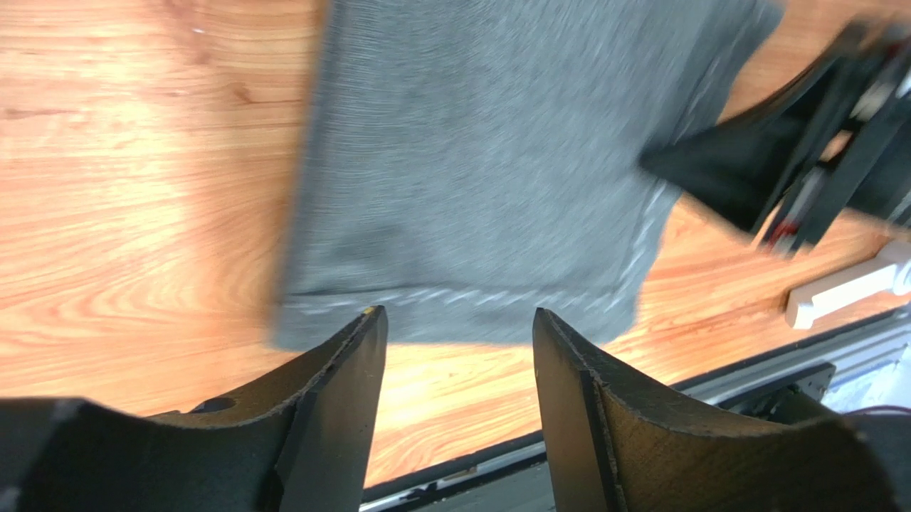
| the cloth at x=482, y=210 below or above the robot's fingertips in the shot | above |
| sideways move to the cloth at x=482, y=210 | right by 1 centimetre |
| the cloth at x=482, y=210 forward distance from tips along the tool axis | 11 centimetres |
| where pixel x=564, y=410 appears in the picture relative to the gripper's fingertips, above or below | below |
